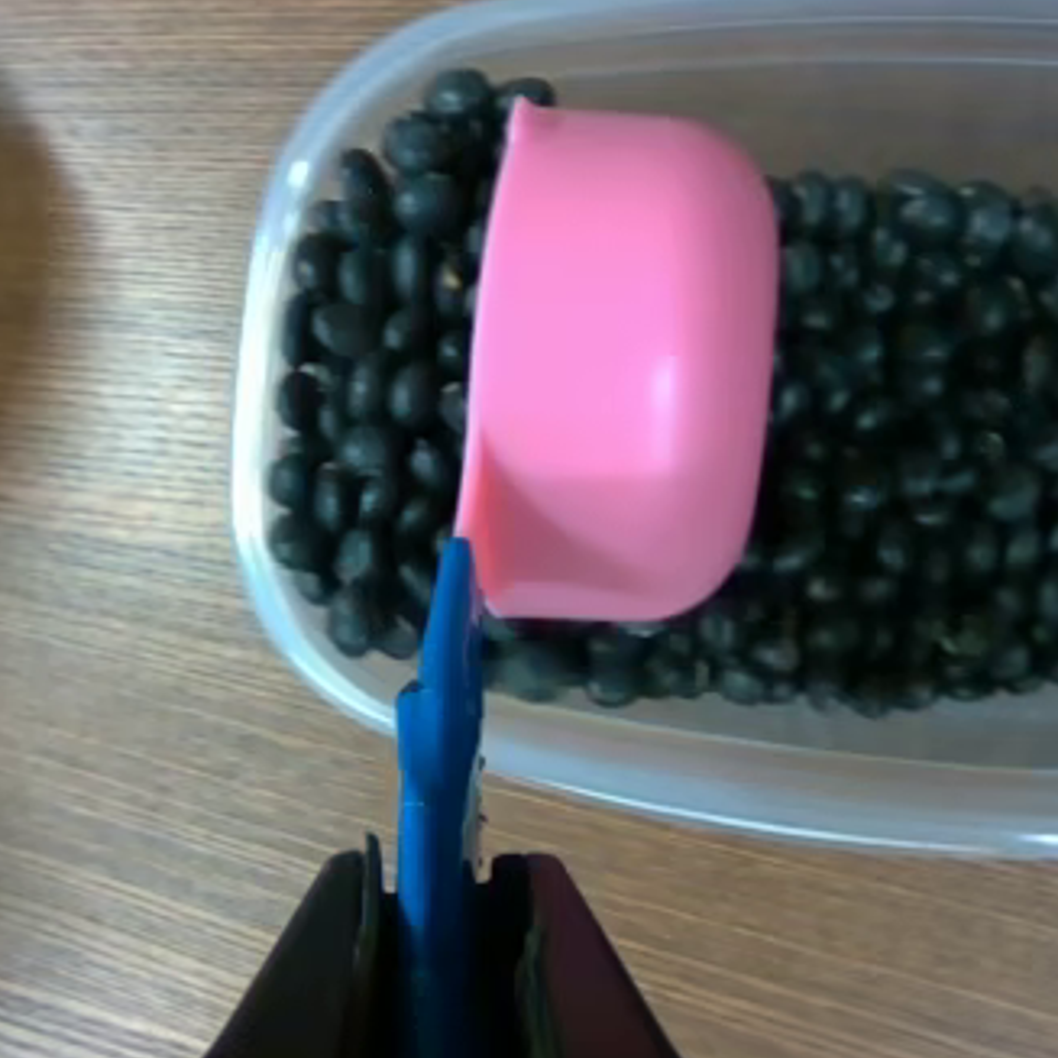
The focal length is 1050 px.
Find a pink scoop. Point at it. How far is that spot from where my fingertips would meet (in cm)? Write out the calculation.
Where the fingertips would meet: at (449, 907), depth ≈ 9.5 cm
Pink scoop: at (632, 244), depth ≈ 13.4 cm
Ahead = object depth - fingertip depth = 13.4 - 9.5 = 3.9 cm
Right of the fingertips ≈ 2.3 cm
Down from the fingertips ≈ -7.0 cm
Straight-line distance = sqrt(ahead^2 + right^2 + down^2) = sqrt(3.9^2 + 2.3^2 + (-7.0)^2) = 8.3 cm
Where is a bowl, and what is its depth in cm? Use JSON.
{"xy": [826, 56], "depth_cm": 14.9}
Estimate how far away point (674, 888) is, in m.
0.220
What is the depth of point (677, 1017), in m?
0.219
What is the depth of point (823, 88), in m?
0.186
